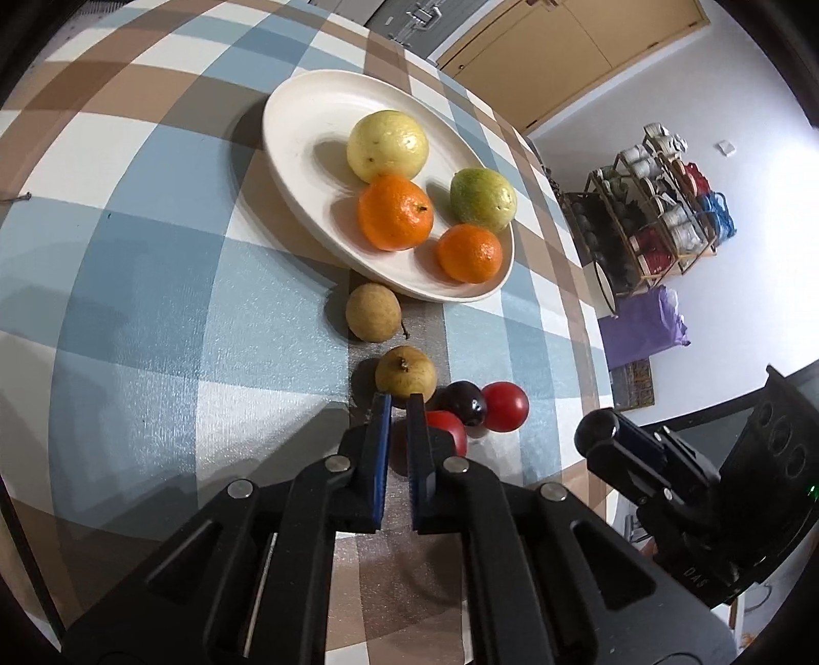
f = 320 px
From the lens, the orange @ (393, 208) is about 0.146 m away.
From the image, the width of the small yellow fruit @ (373, 310) is estimated at 0.024 m.
The plate appears at a camera distance of 0.173 m.
The distance separating the small yellow fruit @ (373, 310) and the red tomato @ (507, 402) is roughly 0.091 m.
Comparing the red tomato @ (507, 402) and the small yellow fruit @ (373, 310), the more distant object is the red tomato.
